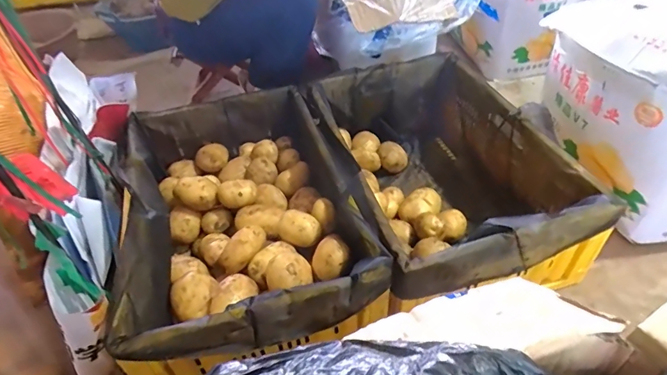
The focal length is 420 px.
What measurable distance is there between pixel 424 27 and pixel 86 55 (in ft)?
3.481

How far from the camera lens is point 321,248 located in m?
0.696

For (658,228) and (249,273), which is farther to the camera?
(658,228)

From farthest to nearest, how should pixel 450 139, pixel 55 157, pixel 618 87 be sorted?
pixel 450 139, pixel 618 87, pixel 55 157

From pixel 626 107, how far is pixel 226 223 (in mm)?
787

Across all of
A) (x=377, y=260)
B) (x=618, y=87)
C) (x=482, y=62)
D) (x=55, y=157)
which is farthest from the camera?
(x=482, y=62)

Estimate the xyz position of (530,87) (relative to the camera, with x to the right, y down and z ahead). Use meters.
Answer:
(0.616, -0.313, 1.315)

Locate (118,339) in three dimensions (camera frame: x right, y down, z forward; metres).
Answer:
(-0.278, 0.196, 0.543)

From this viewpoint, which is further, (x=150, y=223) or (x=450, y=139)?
(x=450, y=139)

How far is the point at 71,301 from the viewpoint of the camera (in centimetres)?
61.8

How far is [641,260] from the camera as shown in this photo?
838 millimetres

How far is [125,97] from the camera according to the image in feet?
3.172

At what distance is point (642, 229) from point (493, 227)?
1.354 ft

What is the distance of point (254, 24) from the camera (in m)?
1.106

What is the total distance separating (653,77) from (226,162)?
82.9 centimetres

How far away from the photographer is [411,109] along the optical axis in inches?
43.93

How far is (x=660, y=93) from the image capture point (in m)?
0.706

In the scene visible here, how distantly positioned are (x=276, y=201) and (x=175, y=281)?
0.824ft

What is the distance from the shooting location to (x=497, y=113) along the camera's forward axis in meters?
0.929

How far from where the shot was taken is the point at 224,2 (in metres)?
1.041

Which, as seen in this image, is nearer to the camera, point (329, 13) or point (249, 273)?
point (249, 273)

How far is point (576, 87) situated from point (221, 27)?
0.870m

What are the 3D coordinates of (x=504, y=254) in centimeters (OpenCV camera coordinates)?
(26.7, 10.5, 65.9)
